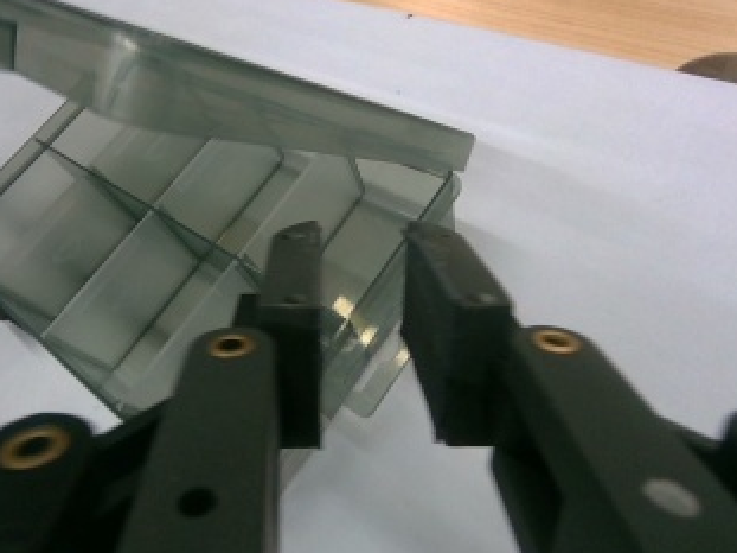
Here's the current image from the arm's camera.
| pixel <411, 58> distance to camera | 26 centimetres |
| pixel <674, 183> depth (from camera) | 20 centimetres |
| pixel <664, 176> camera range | 20 centimetres |
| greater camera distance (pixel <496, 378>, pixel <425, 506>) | Pixel <425, 506> |
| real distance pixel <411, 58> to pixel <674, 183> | 13 centimetres |
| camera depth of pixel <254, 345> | 7 centimetres |
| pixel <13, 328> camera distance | 24 centimetres |
